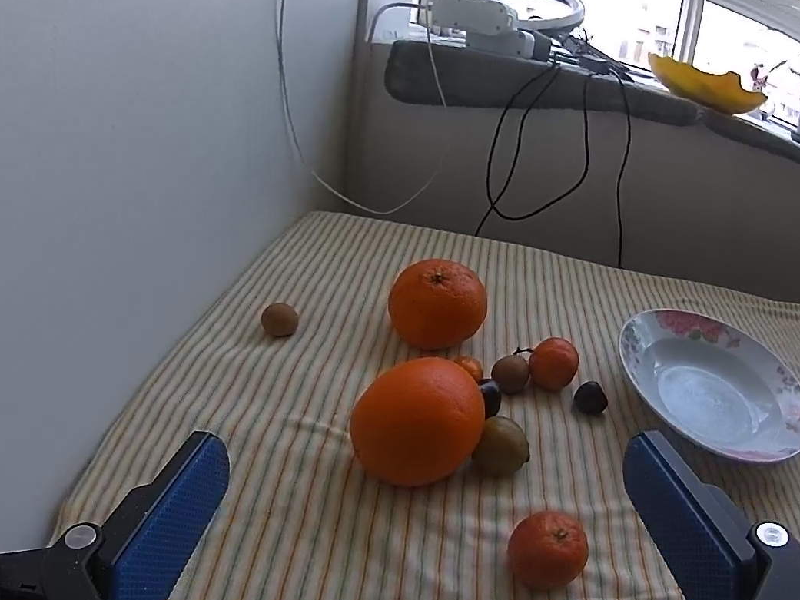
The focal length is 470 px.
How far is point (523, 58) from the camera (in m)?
0.548
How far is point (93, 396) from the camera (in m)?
0.227
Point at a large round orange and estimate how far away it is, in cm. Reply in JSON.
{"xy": [420, 417], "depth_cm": 22.2}
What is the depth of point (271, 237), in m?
0.456
